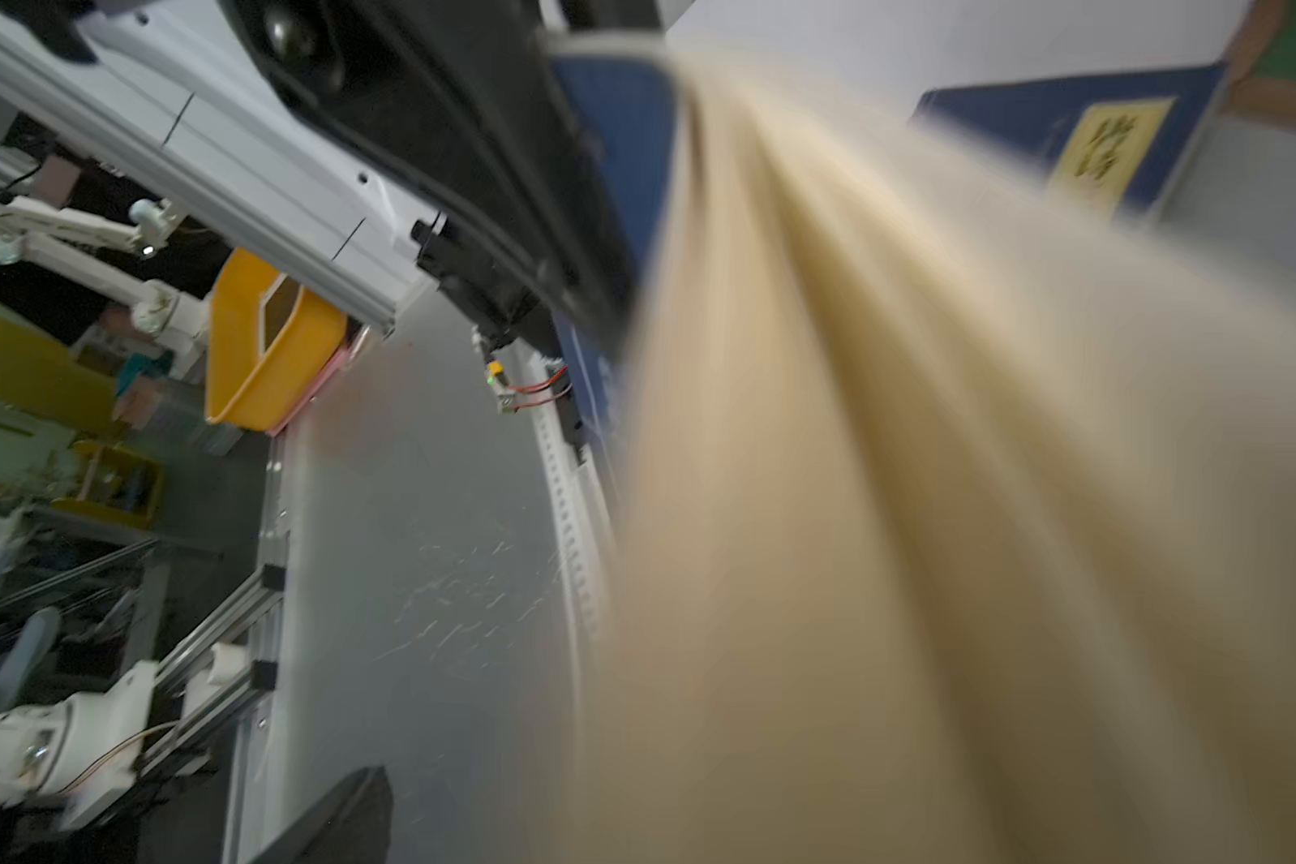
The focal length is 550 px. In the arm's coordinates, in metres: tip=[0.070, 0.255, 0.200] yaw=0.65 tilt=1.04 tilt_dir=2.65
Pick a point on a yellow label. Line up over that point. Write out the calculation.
Yellow label: pixel (1114, 133)
Where the gripper would land: (885, 777)
Gap right in the picture ≈ 0.147 m
Gap up in the picture ≈ 0.246 m
Picture right, in the arm's axes = (cos(yaw), sin(yaw)) = (cos(0.65), sin(0.65)) = (0.796, 0.605)
Picture up, in the arm's axes = (-sin(yaw), cos(yaw)) = (-0.605, 0.796)
Move = gap right · picture right + gap up · picture up = 0.147 · (0.796, 0.605) + 0.246 · (-0.605, 0.796) = (-0.032, 0.285) m
Target = tip + move = (0.070, 0.255) + (-0.032, 0.285) = (0.038, 0.540) m
Length of the move = √((-0.032)² + 0.285²) = 0.287 m
Lined up before the move (within 0.02 m)? 0.287 ≥ 0.02, so no
